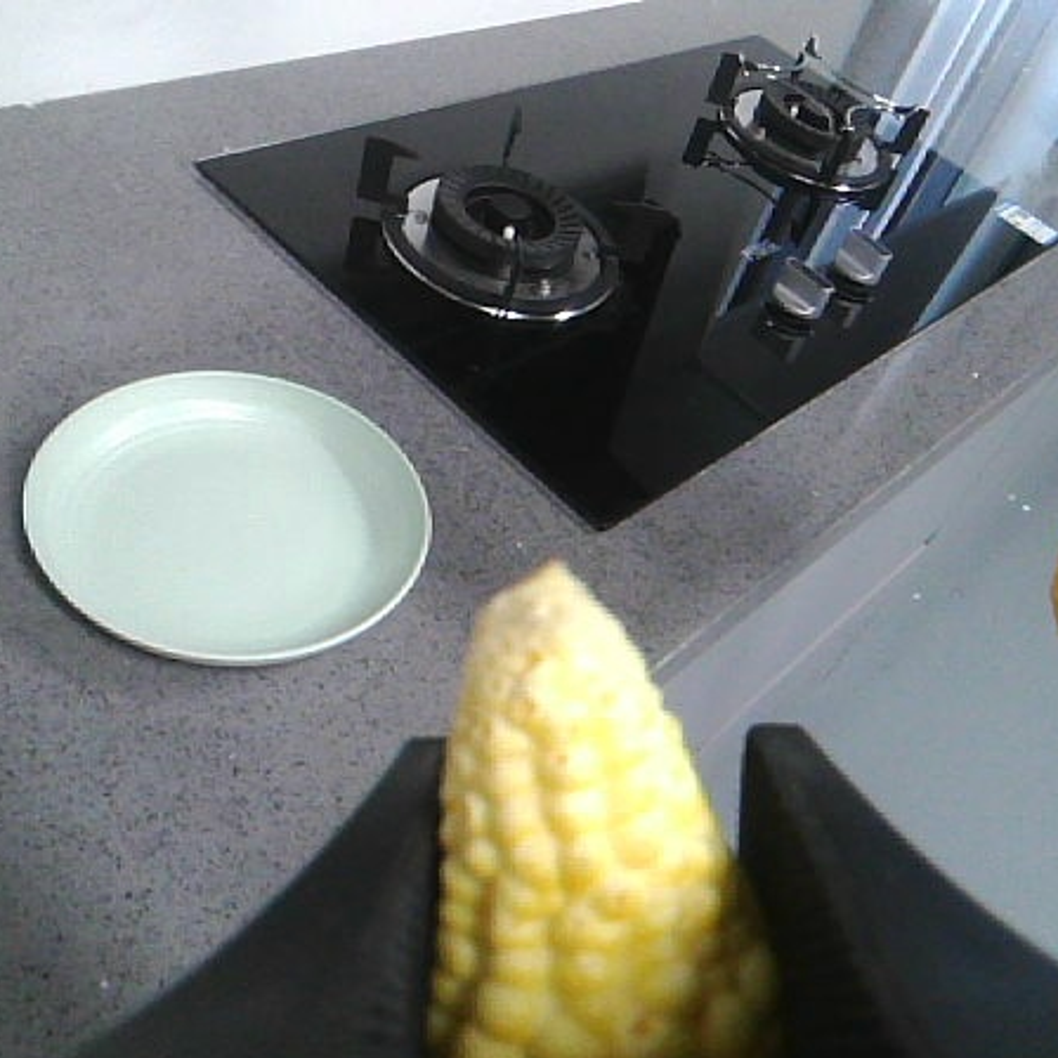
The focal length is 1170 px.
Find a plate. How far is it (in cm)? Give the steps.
Position in the image: (225, 518)
Endpoints: (24, 518), (428, 518)
Span in pixels = 428 - 24 = 404 px
Real span ≈ 19.4 cm
Depth = focal length * real span / span in pixels = 1170 * 19.4 / 404 = 56.2 cm
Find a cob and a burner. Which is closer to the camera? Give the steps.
Cob: at (603, 981), depth ≈ 8.3 cm
Burner: at (497, 237), depth ≈ 80.9 cm
Comparison: 8.3 < 80.9
Closer to the camera: cob
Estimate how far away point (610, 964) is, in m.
0.084
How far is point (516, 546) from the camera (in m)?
0.667
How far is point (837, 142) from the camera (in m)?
1.092
